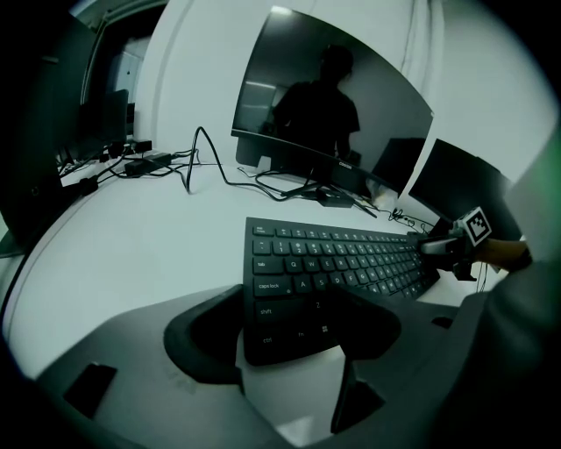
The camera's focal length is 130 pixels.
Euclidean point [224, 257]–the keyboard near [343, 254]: 0.13 m
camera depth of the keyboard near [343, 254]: 0.13 m
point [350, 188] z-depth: 0.51 m
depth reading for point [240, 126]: 0.25 m
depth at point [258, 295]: 0.10 m
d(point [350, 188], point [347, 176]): 0.06 m
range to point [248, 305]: 0.09 m
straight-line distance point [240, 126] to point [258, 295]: 0.33 m
